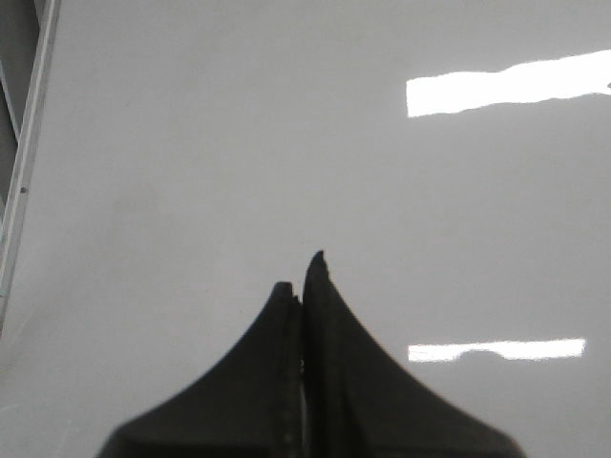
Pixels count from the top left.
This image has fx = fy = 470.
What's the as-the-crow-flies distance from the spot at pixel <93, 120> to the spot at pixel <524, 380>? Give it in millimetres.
roughly 462 millimetres
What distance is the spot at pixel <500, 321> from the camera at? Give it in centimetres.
37.6 centimetres from the camera.
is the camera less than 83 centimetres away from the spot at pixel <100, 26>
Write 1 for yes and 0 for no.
1
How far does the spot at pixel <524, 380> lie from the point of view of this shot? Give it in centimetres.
Looks like 36.0 centimetres.
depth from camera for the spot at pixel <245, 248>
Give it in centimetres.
The depth is 42.4 centimetres.
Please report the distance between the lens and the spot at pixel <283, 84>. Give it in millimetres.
I'd estimate 469 millimetres.
